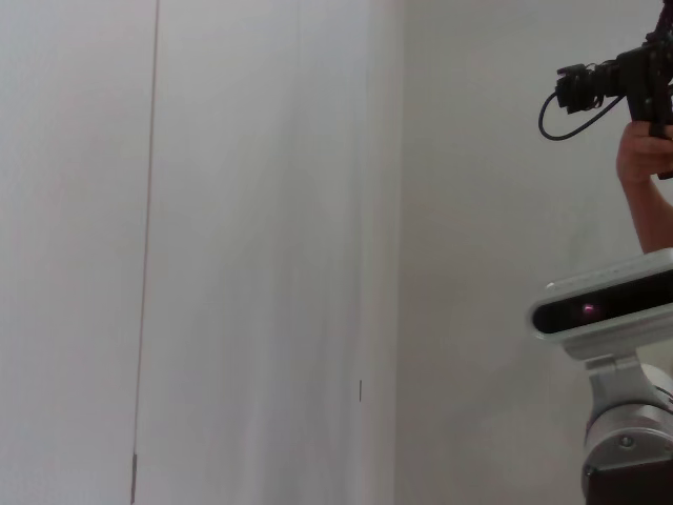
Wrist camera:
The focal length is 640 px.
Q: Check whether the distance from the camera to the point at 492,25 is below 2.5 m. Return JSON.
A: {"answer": true}
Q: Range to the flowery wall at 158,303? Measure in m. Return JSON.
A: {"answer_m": null}
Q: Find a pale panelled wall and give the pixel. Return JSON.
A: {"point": [264, 254]}
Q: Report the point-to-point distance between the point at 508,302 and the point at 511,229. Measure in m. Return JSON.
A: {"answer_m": 0.18}
